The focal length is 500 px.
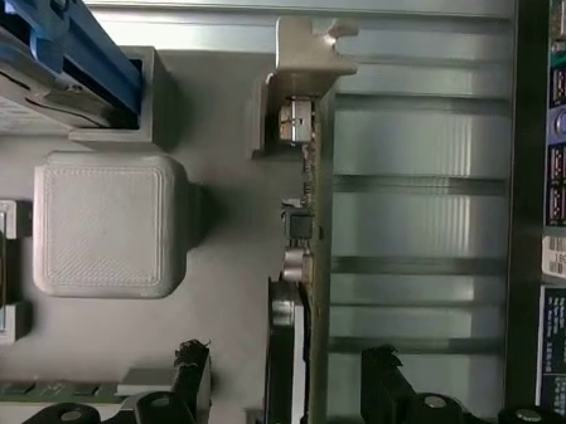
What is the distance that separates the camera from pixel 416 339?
0.244 metres

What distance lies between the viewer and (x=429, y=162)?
242 mm

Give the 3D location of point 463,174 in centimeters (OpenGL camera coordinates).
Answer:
(8.7, 1.8, -24.3)

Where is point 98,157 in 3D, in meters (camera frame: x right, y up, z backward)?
(-0.035, 0.010, -0.094)

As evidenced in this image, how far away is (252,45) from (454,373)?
187 mm

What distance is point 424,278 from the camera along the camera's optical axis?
9.59 inches

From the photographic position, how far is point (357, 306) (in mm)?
243

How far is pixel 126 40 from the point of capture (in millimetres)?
234

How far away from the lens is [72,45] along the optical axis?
4.69 inches

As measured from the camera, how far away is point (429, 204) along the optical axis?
0.243m

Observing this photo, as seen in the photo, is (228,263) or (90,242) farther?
(228,263)

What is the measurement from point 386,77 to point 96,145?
13.8cm

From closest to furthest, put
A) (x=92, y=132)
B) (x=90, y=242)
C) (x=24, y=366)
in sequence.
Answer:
(x=90, y=242) → (x=92, y=132) → (x=24, y=366)

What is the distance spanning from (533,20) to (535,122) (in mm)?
46

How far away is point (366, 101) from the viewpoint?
24.1cm

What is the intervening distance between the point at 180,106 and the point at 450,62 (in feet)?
0.429

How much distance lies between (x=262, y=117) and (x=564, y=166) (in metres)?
0.132

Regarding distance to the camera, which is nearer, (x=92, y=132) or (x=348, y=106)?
(x=92, y=132)

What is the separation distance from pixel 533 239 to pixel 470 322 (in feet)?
0.162

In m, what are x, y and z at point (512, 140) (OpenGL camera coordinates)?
(0.104, 0.033, -0.230)

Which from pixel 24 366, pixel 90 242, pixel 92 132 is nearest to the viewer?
pixel 90 242

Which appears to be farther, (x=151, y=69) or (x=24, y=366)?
(x=24, y=366)

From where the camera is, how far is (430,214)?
0.797ft
